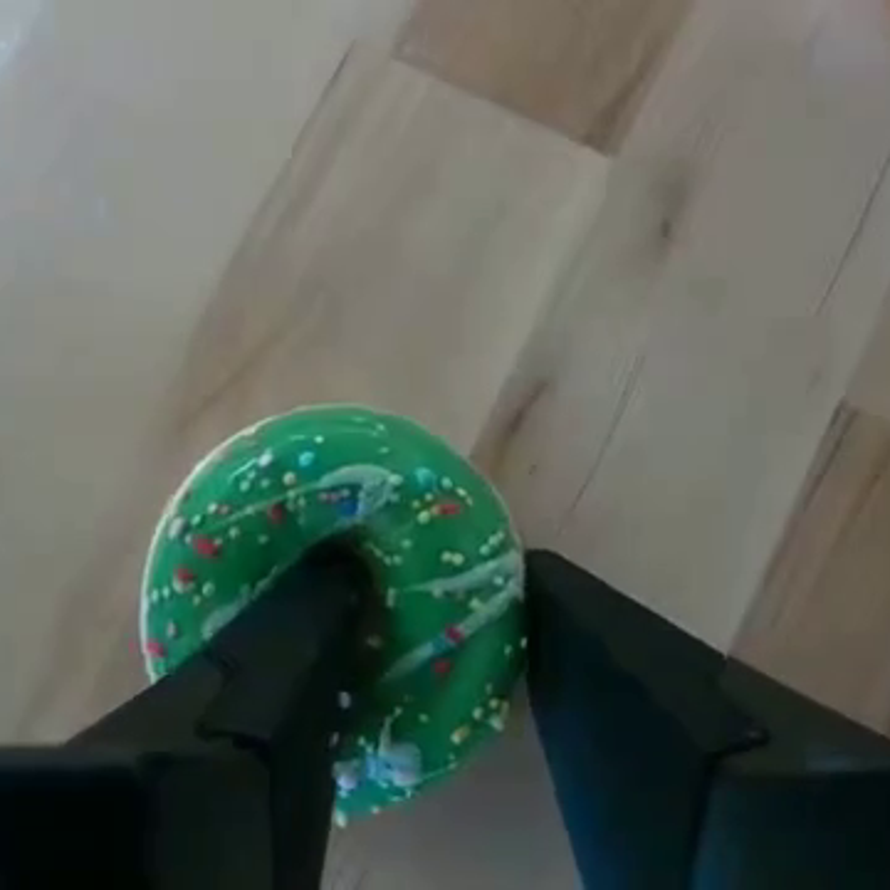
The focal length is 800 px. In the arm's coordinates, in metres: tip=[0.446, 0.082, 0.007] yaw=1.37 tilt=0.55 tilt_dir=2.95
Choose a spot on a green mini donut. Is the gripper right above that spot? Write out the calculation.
Green mini donut: at (426, 550)
Going straight down, the gripper lands at: (450, 592)
Offset right in the image ≈ -0.004 m
Offset up in the image ≈ 0.003 m
Image right, in the arm's axes = (cos(yaw), sin(yaw)) = (cos(1.37), sin(1.37)) = (0.199, 0.980)
Image up, in the arm's axes = (-sin(yaw), cos(yaw)) = (-0.980, 0.199)
Move = offset right · image right + offset up · image up = -0.004 · (0.199, 0.980) + 0.003 · (-0.980, 0.199) = (-0.004, -0.003) m
New position = tip + move = (0.446, 0.082) + (-0.004, -0.003) = (0.442, 0.079) m
Distance to move = √((-0.004)² + (-0.003)²) = 0.005 m
Lined up (within 0.02 m)? 0.005 < 0.02, so yes
